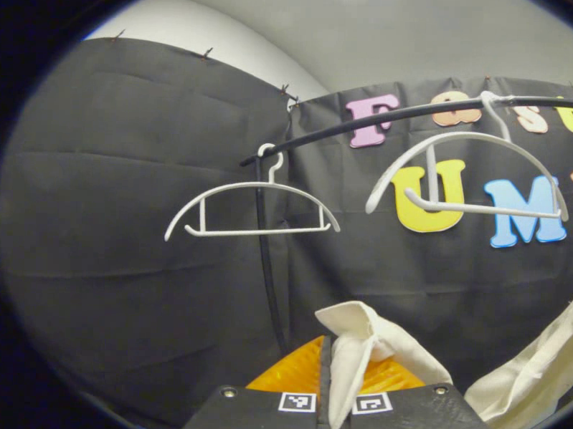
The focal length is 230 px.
[request] Measure the straight-line distance from the black rail at (378, 117) to the point at (229, 276). Round it. Reply in plain English.
[reply] Somewhere around 0.83 meters.
[request] Distance from the point at (380, 150) to the point at (383, 273)? Round it. Reply in plain English.
[reply] Around 0.62 meters.
[request] Quick one: depth of the black rail at (378, 117)? Round it. Reply in plain English.
[reply] About 0.31 meters from the camera.
